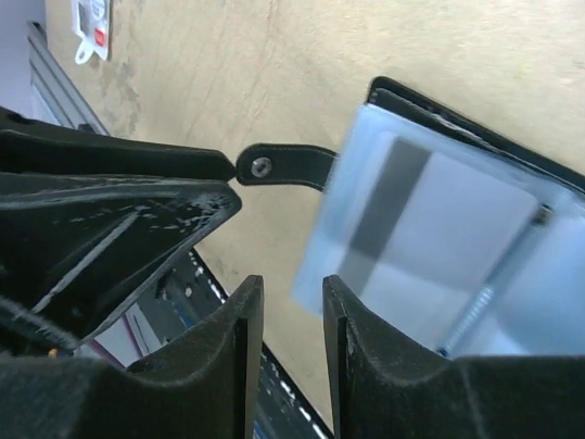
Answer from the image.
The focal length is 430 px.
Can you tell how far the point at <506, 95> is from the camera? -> I'd say 14.0 centimetres.
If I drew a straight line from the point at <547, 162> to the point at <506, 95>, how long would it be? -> Close to 2.6 centimetres.
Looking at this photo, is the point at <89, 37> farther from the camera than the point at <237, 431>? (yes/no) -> yes
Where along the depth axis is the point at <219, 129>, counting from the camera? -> Looks like 27.2 centimetres.
